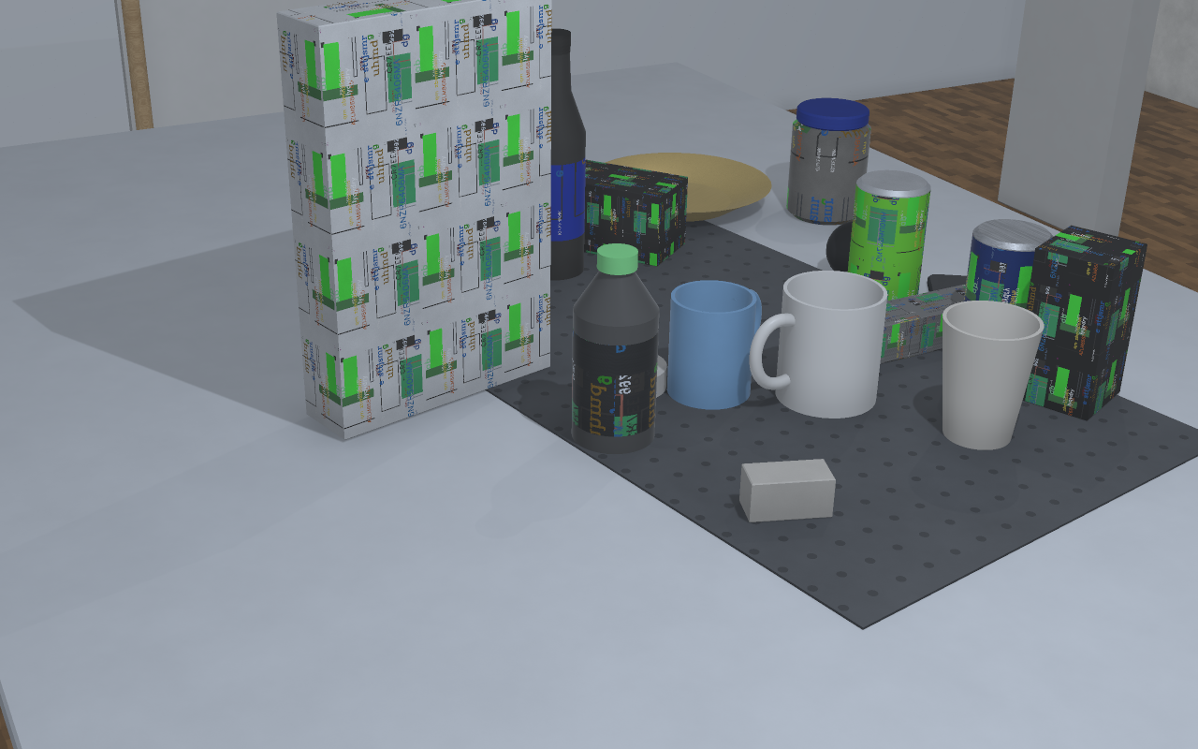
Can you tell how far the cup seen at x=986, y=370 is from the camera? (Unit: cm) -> roughly 112.9 centimetres
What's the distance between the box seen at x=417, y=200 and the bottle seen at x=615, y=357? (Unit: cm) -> roughly 18.8 centimetres
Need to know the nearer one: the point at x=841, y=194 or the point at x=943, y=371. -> the point at x=943, y=371
